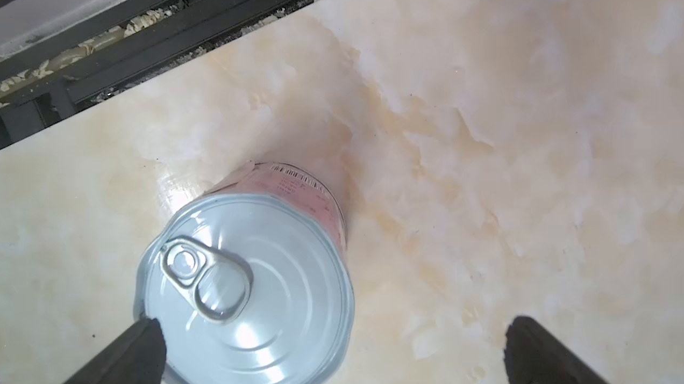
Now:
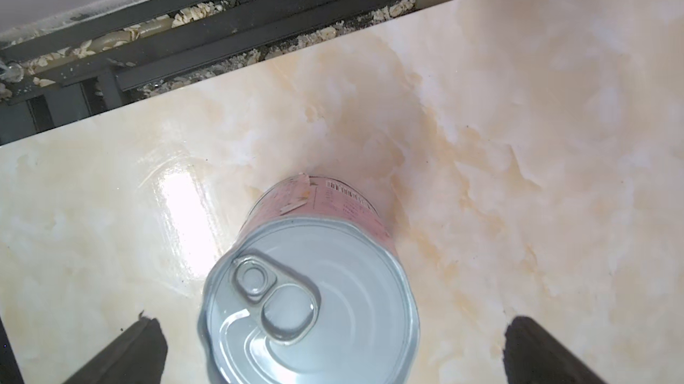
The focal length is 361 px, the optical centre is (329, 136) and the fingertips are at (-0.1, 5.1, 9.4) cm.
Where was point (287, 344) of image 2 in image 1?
[223, 324]
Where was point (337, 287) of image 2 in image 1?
[268, 261]
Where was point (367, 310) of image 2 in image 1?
[301, 282]
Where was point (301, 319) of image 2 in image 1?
[236, 298]
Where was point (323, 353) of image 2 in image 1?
[263, 329]
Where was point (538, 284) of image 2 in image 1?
[502, 246]
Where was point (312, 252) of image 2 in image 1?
[240, 229]
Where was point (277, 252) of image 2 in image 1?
[204, 233]
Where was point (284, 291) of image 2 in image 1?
[215, 271]
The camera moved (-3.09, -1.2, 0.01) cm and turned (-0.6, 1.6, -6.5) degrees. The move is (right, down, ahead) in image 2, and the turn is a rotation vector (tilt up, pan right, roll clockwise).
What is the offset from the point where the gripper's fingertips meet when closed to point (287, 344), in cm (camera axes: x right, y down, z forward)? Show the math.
In image 1: (223, 324)
Lens distortion: small
Corrected for the turn = (223, 324) rotated by (0.6, -1.6, 6.5) degrees = (192, 307)
Shift in x = 192 - 287 = -95 px
Pixels from centre = 192 - 329 = -137 px
Depth = (focal length * move right - pixels from centre * move ahead) / shift = (361 * (-3.09) - (-137) * 0.01) / (-95) = (-1115.49 - (-1.37)) / (-95) = -1114.12 / (-95) = 11.7 cm
Right of the camera: about -1.4 cm
Down from the camera: about 6.3 cm
Offset = (right, down, depth) - fingertips = (-1.4, 6.3, 11.7) - (-0.1, 5.1, 9.4) = (-1.3, 1.2, 2.3) cm
Between the fingers? no
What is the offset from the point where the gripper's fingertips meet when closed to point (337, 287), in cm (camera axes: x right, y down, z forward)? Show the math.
In image 1: (268, 261)
Lens distortion: small
Corrected for the turn = (268, 261) rotated by (0.6, -1.6, 6.5) degrees = (244, 249)
Shift in x = 244 - 337 = -93 px
Pixels from centre = 244 - 329 = -85 px
Depth = (focal length * move right - pixels from centre * move ahead) / shift = (361 * (-3.09) - (-85) * 0.01) / (-93) = (-1115.49 - (-0.85)) / (-93) = -1114.64 / (-93) = 12.0 cm
Right of the camera: about 0.3 cm
Down from the camera: about 4.7 cm
Offset = (right, down, depth) - fingertips = (0.3, 4.7, 12.0) - (-0.1, 5.1, 9.4) = (0.4, -0.4, 2.6) cm
Between the fingers? no
